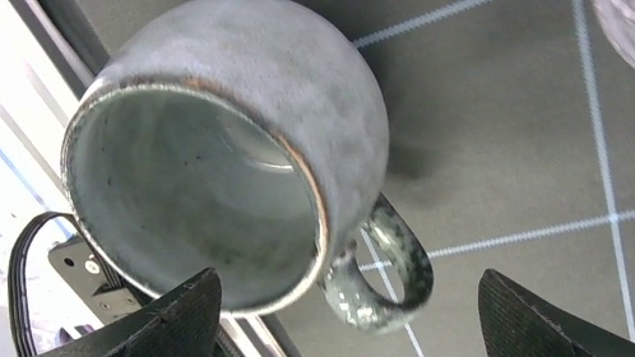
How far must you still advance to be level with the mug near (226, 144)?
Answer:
approx. 9 cm
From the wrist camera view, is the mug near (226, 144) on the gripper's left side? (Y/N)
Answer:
Y
